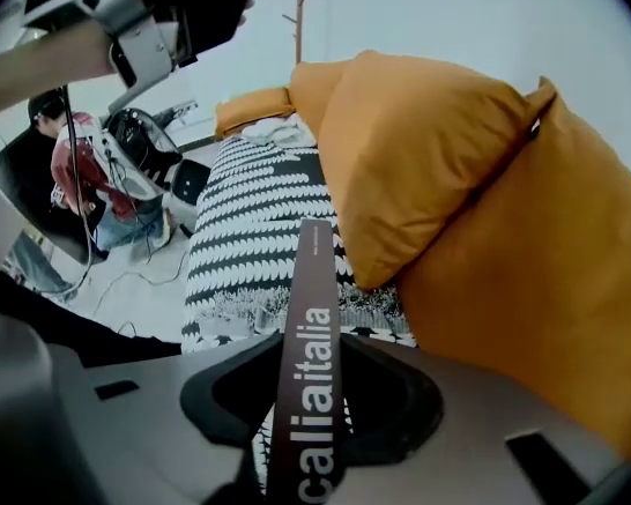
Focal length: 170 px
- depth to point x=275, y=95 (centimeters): 60
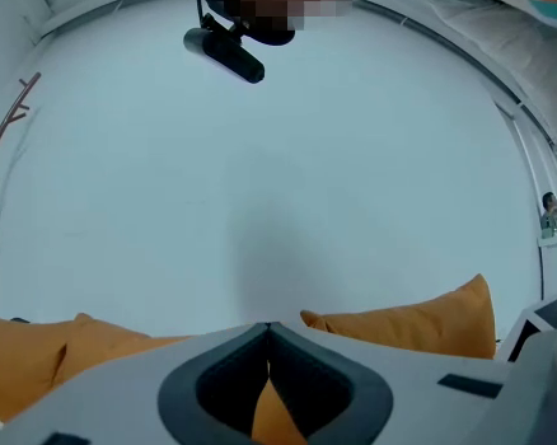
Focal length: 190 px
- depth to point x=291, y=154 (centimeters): 54
